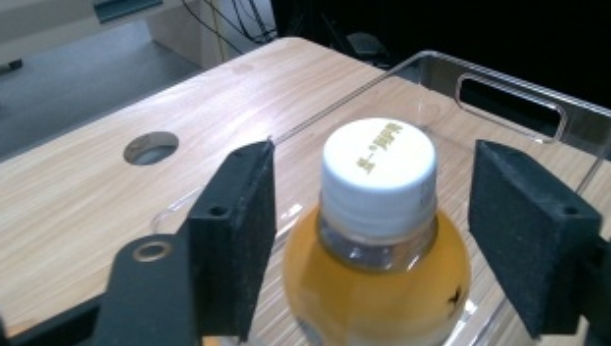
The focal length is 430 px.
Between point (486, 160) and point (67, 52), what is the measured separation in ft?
7.375

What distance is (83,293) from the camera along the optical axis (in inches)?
11.42

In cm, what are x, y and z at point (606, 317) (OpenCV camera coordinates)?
(4.6, 2.2, 6.4)

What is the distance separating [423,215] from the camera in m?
0.088

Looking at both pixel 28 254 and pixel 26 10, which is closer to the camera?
pixel 28 254

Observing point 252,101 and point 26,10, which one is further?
point 26,10

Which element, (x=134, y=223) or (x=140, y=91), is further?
(x=140, y=91)

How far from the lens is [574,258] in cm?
6.9

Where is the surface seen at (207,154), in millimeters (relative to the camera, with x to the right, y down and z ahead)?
(-88, -17, 389)

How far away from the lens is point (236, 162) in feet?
0.304

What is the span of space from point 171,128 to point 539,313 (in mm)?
395

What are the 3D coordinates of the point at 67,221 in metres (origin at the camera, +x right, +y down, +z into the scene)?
(-0.183, 0.037, 0.341)

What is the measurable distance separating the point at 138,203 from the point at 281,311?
0.511ft

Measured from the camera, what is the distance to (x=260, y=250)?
91mm

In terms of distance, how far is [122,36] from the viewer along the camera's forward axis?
2065 mm

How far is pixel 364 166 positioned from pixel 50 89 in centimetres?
195.3

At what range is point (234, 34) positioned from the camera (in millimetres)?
1685

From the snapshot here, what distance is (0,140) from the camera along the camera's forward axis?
1486mm

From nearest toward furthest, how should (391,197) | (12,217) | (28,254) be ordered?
(391,197) < (28,254) < (12,217)

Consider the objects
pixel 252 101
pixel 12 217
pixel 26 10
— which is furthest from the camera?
pixel 26 10

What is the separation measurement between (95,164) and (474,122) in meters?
0.342

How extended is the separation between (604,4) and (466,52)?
0.399m

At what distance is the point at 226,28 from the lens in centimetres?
163.6
